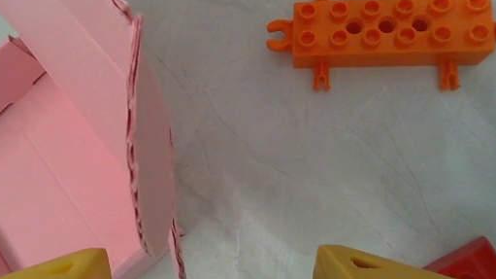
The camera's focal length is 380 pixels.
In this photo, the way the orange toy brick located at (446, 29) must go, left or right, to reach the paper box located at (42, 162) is left.
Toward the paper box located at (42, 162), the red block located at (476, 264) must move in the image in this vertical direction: up.
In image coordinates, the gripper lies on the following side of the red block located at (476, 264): left.
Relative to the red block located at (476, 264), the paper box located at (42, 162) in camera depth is farther.
